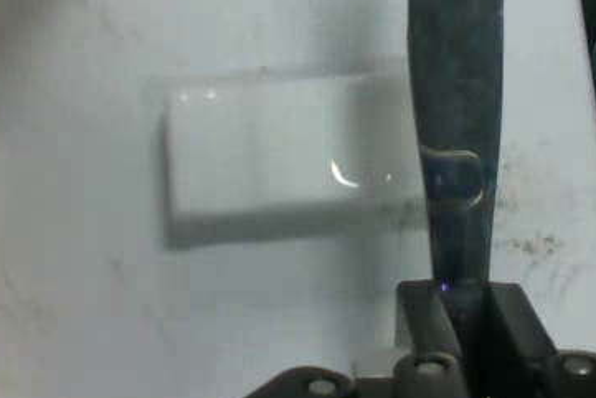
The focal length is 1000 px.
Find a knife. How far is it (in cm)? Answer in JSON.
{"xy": [456, 28], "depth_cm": 17.9}
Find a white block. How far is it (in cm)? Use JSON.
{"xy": [279, 167], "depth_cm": 23.1}
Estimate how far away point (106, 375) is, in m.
0.237
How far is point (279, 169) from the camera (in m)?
0.231
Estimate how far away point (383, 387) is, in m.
0.142
